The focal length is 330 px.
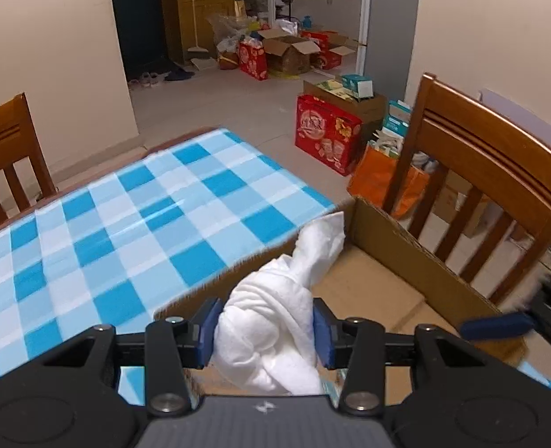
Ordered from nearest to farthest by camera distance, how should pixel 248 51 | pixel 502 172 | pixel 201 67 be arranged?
pixel 502 172 → pixel 248 51 → pixel 201 67

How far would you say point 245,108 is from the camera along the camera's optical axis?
7.997ft

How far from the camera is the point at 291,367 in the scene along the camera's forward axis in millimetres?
123

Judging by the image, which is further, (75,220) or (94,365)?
(75,220)

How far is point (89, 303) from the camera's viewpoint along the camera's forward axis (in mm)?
347

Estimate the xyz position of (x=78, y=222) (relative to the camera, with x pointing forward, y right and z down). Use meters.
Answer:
(0.445, -0.303, -0.002)

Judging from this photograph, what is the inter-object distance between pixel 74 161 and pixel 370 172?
1760 mm

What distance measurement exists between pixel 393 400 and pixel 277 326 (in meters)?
0.212

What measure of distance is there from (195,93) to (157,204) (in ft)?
8.262

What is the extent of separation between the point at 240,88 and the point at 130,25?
64.96 inches

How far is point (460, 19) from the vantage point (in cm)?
114.9

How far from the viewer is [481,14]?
41.50 inches

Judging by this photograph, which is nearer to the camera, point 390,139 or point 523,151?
point 523,151

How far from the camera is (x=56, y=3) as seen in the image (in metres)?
1.177

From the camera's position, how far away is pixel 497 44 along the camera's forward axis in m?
1.076

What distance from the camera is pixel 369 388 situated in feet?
0.212

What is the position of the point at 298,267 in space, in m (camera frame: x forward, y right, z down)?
(0.146, 0.010, 0.019)

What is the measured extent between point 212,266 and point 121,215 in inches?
6.99

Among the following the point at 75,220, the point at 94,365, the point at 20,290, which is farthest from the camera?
the point at 75,220

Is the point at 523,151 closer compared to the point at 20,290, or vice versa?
the point at 20,290

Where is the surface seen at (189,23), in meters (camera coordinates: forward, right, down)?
(3.013, -0.911, -2.171)

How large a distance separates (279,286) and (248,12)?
13.752 ft

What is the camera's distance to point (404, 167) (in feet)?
2.212
